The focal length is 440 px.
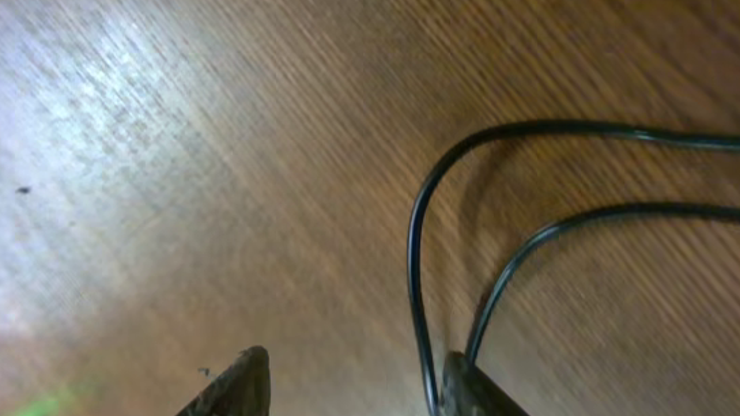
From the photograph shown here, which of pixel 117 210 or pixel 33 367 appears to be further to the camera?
pixel 33 367

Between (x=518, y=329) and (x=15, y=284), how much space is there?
0.197 metres

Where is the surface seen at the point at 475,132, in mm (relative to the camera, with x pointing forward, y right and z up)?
(120, 28, 20)

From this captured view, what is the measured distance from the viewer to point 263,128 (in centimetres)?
13.7

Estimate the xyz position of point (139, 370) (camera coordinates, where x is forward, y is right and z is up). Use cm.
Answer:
(16.6, -8.9, -6.3)

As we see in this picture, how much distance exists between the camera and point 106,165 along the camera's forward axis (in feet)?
0.511

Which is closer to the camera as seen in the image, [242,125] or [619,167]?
[619,167]

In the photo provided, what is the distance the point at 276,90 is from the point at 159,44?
4.5cm

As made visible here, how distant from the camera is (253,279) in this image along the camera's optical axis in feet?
0.479

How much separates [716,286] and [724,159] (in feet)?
0.102

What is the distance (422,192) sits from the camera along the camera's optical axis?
126 mm

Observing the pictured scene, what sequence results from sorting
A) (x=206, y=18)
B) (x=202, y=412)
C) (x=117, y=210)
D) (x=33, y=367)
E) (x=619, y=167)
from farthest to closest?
1. (x=33, y=367)
2. (x=117, y=210)
3. (x=206, y=18)
4. (x=619, y=167)
5. (x=202, y=412)

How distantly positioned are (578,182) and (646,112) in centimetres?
2.3

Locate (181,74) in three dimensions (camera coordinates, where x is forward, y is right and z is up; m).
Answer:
(0.142, -0.061, 0.044)

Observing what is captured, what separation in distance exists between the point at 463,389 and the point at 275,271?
8.3 cm

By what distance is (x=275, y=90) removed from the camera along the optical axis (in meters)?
0.134

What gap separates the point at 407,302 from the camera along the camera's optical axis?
0.133m

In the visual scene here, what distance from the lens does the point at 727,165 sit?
0.348ft

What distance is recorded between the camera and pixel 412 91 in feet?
0.404

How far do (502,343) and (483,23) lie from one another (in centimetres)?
8.8

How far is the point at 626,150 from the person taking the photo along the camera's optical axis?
0.365 ft

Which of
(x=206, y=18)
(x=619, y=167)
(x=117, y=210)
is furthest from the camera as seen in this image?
(x=117, y=210)

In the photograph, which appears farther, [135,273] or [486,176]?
[135,273]
